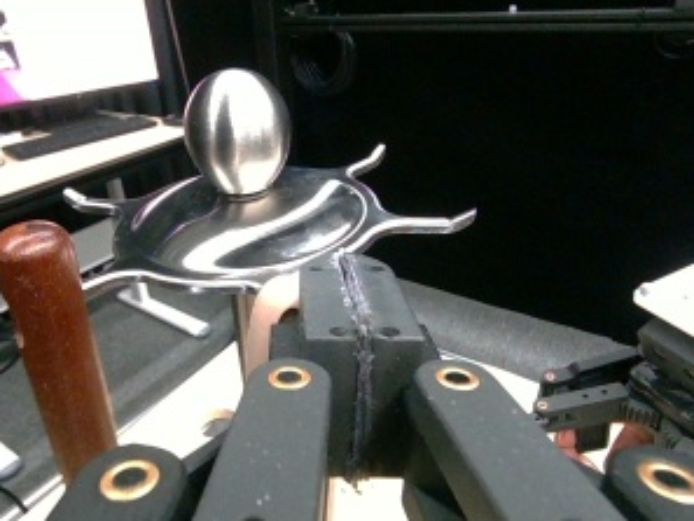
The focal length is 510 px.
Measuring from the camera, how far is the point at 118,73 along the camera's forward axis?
1646 mm

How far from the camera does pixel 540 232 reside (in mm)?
1444

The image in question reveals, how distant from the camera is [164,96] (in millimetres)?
2081

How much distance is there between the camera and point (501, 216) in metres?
1.485

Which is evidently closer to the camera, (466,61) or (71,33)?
(466,61)

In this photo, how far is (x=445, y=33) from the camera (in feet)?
4.381

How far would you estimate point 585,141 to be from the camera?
1282 millimetres

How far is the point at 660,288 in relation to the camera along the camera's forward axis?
0.267m

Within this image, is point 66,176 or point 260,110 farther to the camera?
point 66,176

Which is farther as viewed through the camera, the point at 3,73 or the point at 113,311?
the point at 113,311

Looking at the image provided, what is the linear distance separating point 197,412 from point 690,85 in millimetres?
1171

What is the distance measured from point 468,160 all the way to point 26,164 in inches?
46.76

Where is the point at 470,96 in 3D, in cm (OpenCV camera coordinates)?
(32.2, -43.2, 138.0)

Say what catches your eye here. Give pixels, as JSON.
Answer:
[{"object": "brown wooden handle", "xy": [52, 335]}, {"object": "spoon", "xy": [272, 323]}]

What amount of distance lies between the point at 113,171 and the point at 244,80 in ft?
3.460

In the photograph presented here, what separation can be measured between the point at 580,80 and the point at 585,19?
6.18 inches

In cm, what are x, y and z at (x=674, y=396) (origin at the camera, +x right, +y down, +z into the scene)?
(16.4, 6.9, 27.2)

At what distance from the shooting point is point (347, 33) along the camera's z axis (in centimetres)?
146.1
